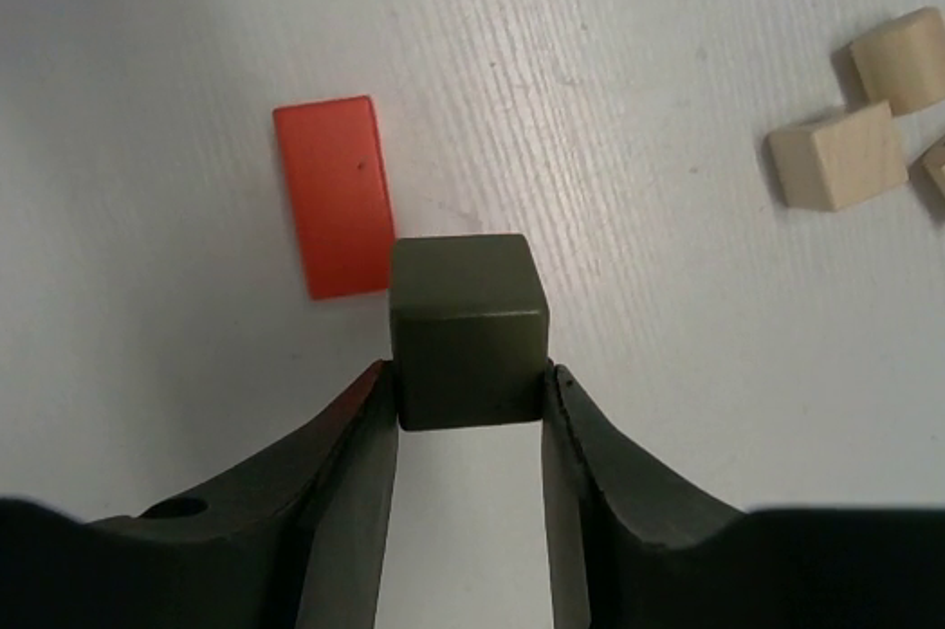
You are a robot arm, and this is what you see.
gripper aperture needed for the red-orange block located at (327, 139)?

roughly 29 mm

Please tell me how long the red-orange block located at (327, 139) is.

Roughly 58 mm at its longest.

